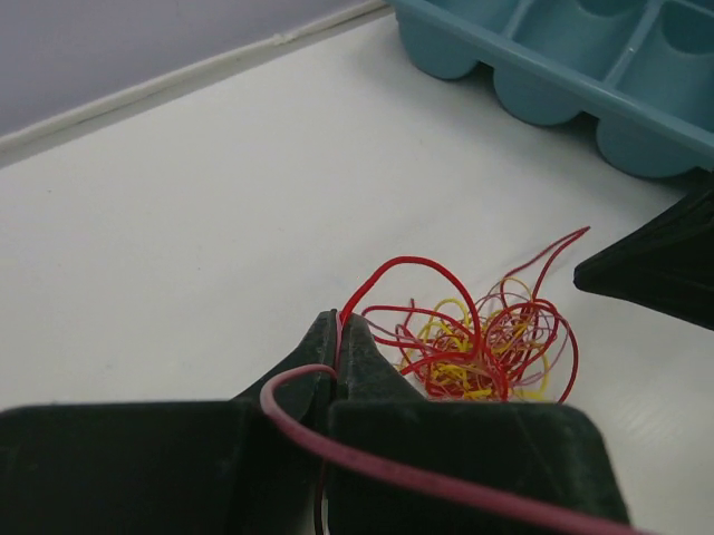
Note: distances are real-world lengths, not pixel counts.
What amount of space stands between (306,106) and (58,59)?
0.801 ft

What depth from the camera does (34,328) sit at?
0.357 meters

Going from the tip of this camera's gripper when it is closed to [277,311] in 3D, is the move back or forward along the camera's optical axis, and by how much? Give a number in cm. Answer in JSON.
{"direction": "forward", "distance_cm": 22.8}

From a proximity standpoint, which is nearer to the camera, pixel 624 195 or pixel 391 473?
pixel 391 473

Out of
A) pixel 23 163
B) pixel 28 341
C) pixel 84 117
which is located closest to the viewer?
pixel 28 341

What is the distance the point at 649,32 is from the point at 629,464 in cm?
45.3

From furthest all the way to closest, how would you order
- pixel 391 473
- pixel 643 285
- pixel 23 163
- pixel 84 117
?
pixel 84 117
pixel 23 163
pixel 643 285
pixel 391 473

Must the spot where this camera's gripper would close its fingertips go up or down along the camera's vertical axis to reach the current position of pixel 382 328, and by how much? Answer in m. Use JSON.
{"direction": "down", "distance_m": 0.031}

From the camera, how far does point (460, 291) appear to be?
396mm

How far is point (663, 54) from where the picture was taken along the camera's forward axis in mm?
554

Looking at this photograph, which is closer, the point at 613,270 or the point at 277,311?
the point at 613,270

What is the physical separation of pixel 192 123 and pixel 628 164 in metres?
0.467

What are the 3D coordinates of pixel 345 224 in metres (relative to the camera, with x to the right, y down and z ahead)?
(-0.014, -0.047, 0.421)

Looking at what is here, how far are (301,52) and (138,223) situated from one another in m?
0.285

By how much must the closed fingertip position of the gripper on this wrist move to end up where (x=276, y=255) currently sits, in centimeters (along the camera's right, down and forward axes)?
(-7.1, -3.3, 25.2)

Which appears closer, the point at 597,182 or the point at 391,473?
the point at 391,473

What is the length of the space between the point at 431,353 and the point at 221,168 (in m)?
0.275

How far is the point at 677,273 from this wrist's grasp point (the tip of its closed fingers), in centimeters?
19.1

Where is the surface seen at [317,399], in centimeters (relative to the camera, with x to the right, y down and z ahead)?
(-0.8, 2.3, 7.8)

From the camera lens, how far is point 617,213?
448 millimetres

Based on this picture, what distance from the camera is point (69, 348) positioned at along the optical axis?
35.2 centimetres

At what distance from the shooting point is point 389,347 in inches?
14.46

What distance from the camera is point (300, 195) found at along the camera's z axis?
1.419 feet

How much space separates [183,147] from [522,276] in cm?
36.3

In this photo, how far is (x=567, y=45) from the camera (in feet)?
1.782

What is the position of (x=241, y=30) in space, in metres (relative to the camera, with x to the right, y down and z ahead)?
(-0.141, -0.289, 0.513)

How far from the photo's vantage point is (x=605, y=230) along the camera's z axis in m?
0.438
